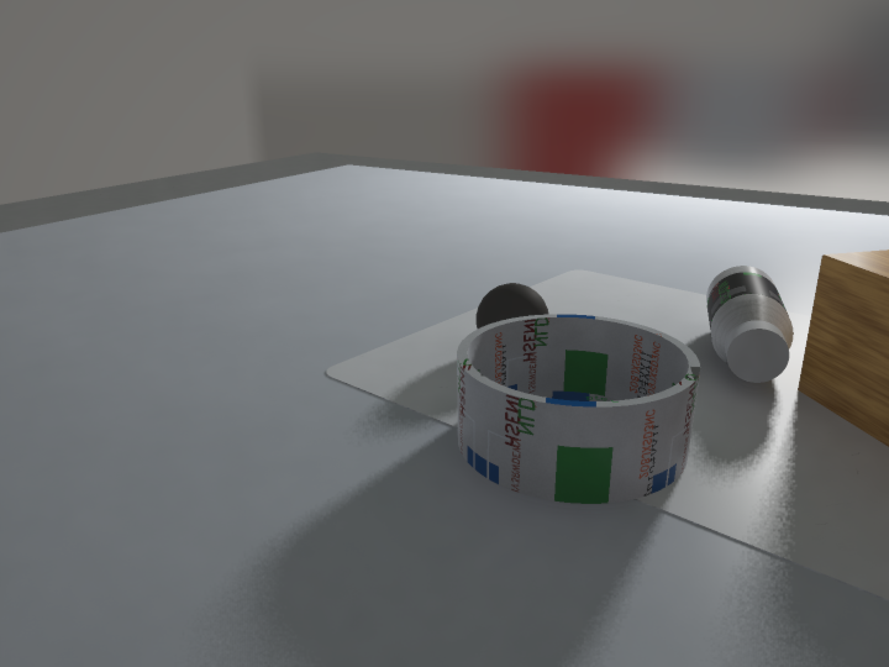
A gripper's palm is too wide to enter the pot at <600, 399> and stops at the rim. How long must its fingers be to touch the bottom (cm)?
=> 4
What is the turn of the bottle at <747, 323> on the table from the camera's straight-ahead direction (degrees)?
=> 16
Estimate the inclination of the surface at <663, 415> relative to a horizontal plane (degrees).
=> 89
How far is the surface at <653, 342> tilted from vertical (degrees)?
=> 1
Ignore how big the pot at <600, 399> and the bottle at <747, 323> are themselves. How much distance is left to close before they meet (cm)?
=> 5
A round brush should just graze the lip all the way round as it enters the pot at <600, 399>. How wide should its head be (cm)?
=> 10
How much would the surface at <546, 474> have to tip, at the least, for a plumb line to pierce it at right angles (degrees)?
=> 89
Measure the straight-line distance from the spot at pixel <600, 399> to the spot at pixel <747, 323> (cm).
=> 9
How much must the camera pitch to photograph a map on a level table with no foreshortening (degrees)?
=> 69
